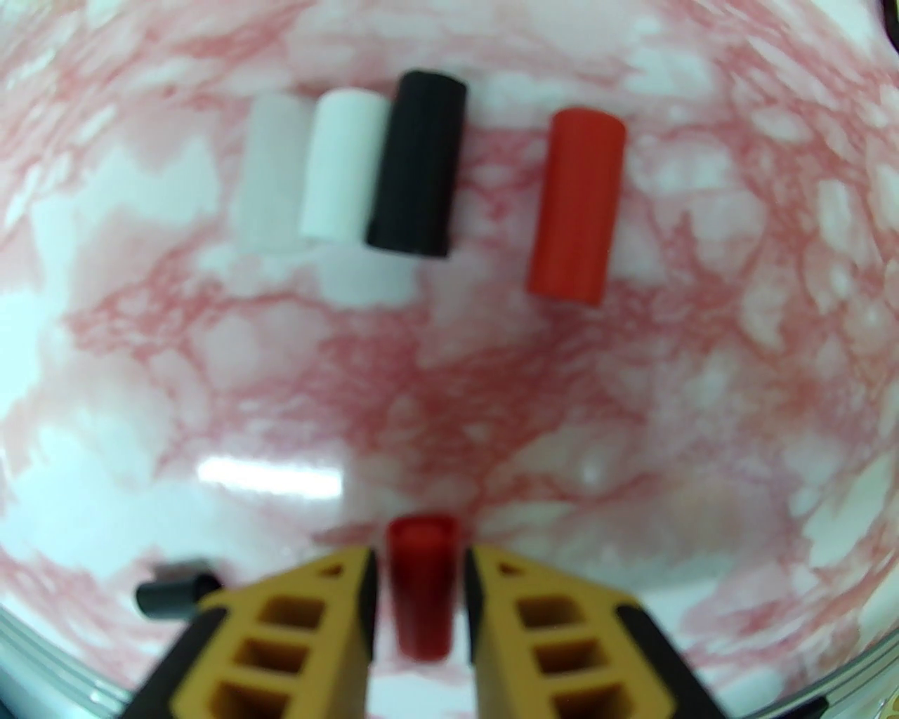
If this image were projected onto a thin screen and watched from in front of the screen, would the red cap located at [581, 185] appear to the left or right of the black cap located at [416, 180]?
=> Right
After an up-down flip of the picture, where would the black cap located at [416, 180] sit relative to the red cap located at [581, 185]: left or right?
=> Left
